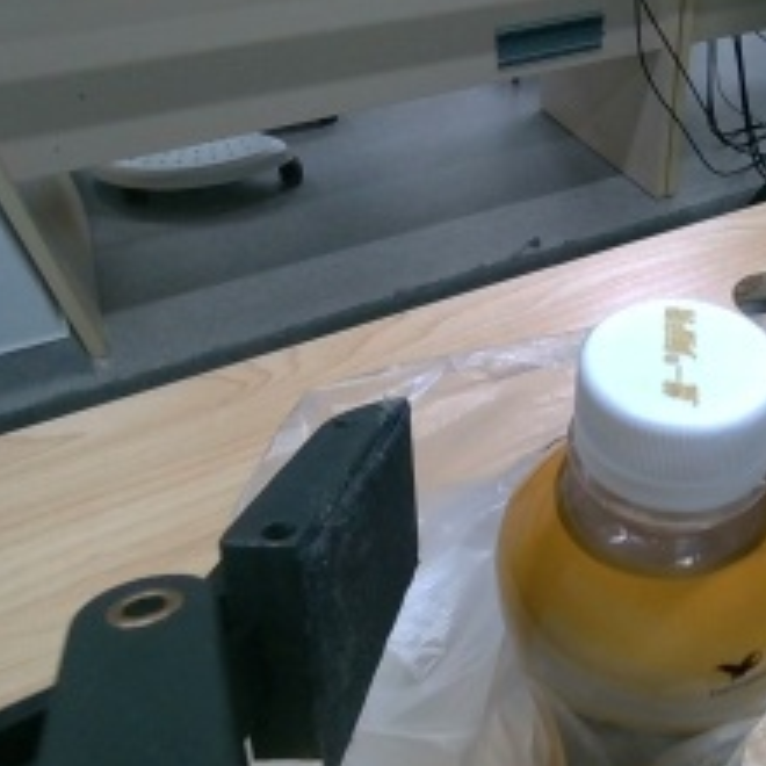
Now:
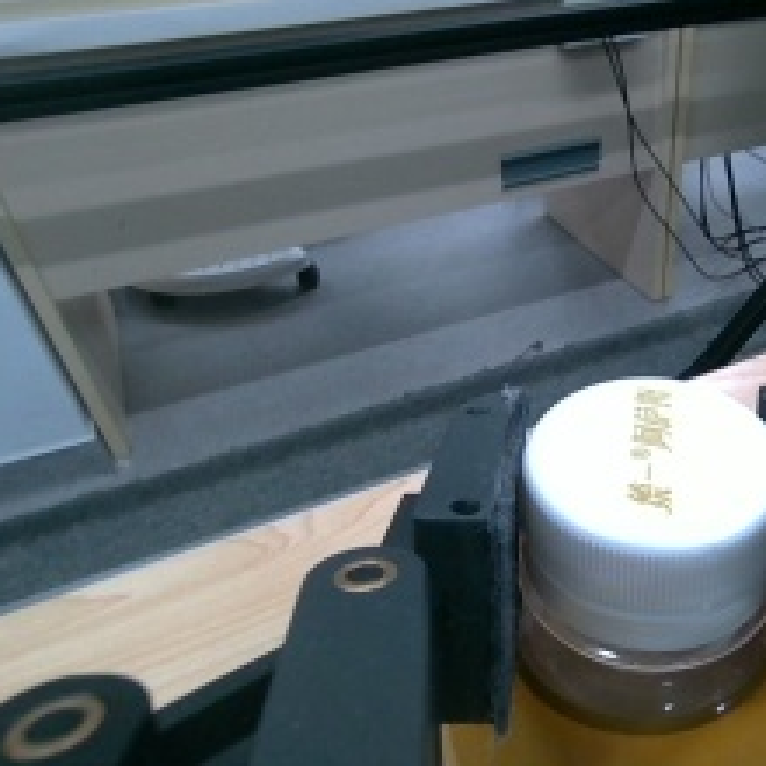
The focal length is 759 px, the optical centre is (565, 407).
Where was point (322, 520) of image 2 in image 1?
[308, 355]
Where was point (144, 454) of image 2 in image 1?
[123, 353]
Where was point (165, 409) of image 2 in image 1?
[143, 308]
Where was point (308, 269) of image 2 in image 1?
[289, 165]
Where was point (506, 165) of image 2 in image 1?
[501, 41]
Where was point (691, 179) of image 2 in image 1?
[698, 66]
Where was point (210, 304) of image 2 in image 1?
[187, 201]
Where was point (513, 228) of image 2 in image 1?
[507, 123]
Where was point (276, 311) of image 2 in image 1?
[258, 208]
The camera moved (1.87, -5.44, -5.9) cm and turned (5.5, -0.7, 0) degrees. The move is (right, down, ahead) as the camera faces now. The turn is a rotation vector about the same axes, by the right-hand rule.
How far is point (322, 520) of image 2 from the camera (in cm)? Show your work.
In image 1: (308, 355)
Lens distortion: small
Without the rotation = (308, 355) rotated by (-5.5, 0.7, 0) degrees = (319, 428)
Shift in y = 428 - 520 = -92 px
Pixels from centre = 428 - 407 = 21 px
Depth = (focal length * move down - pixels from centre * move ahead) / shift = (759 * (-5.44) - 21 * (-5.9)) / (-92) = (-4128.96 - (-123.9)) / (-92) = -4005.06 / (-92) = 43.5 cm
